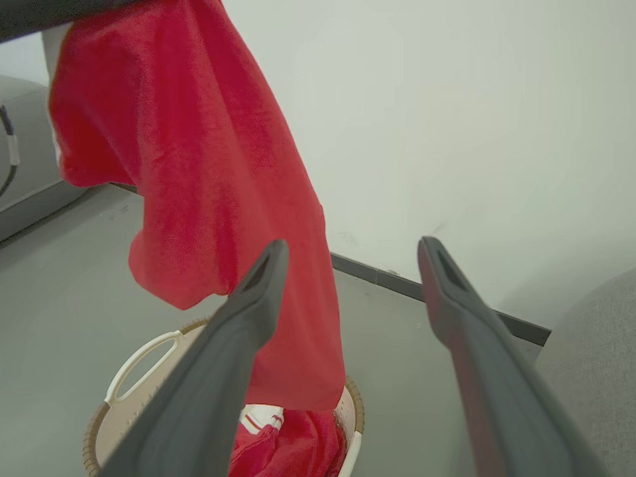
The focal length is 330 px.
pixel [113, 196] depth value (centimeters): 106
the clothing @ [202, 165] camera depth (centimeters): 14
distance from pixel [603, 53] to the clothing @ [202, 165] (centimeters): 42
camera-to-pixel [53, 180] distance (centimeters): 87
